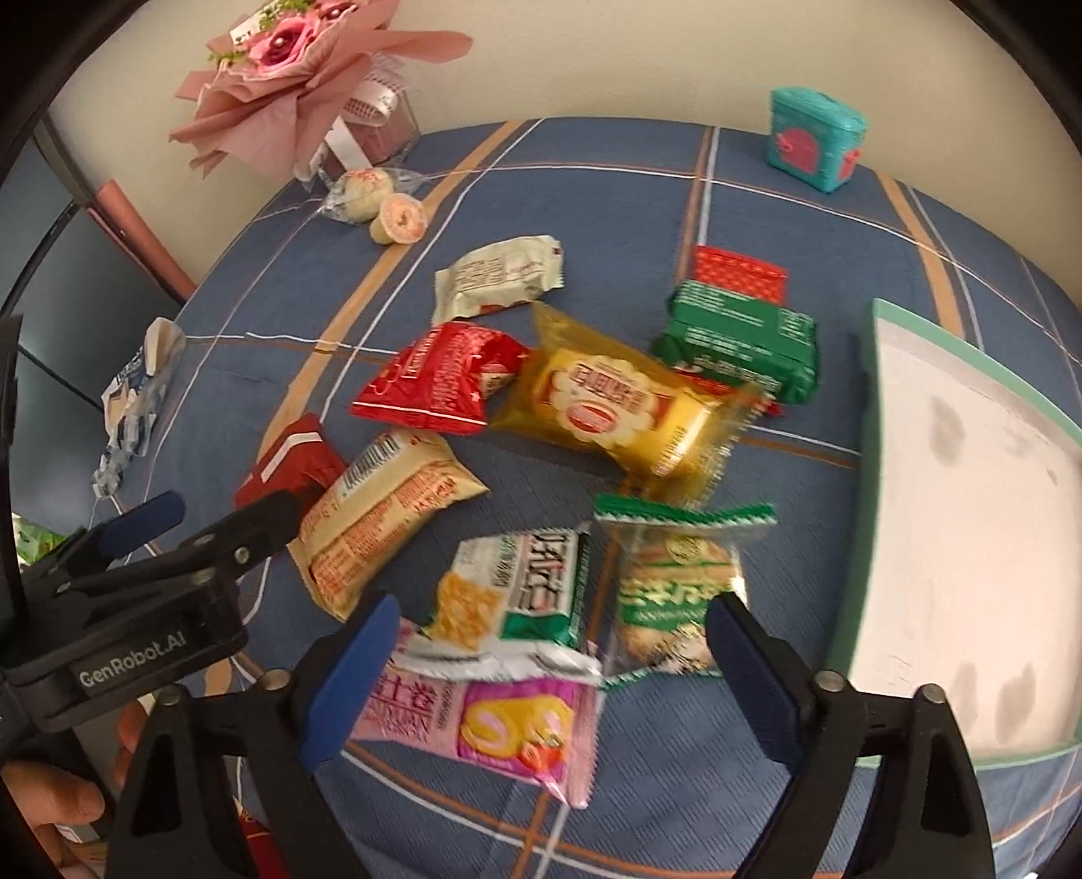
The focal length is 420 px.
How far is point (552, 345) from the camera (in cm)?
16.4
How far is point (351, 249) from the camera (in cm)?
30.4
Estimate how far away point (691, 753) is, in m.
0.136
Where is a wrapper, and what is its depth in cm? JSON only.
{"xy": [587, 392], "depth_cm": 15.4}
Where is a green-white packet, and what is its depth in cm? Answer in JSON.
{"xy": [677, 556], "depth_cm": 13.6}
